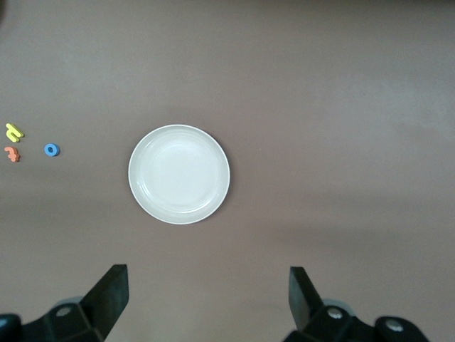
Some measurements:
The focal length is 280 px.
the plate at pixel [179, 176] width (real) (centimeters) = 19.7
